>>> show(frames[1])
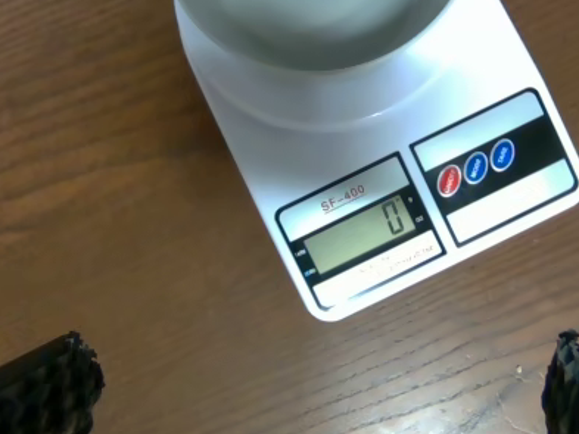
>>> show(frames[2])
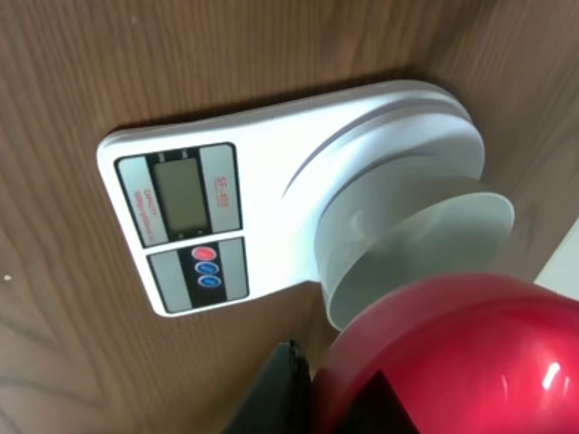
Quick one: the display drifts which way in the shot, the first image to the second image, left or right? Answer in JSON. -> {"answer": "left"}
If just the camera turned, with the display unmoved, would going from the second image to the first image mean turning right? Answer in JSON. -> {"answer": "no"}
